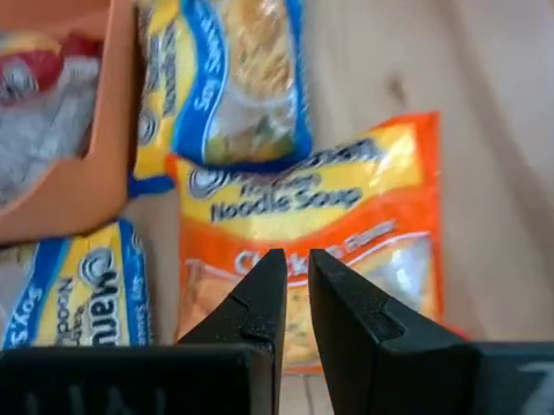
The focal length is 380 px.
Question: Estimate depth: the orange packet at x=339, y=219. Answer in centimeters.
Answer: 15.9 centimeters

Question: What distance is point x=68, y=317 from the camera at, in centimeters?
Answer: 18.8 centimeters

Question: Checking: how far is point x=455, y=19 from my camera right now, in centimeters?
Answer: 22.2 centimeters

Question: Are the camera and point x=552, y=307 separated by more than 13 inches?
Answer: Nope

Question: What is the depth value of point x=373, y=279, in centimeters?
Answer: 15.5 centimeters

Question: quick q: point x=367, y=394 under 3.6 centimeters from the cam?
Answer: Nope

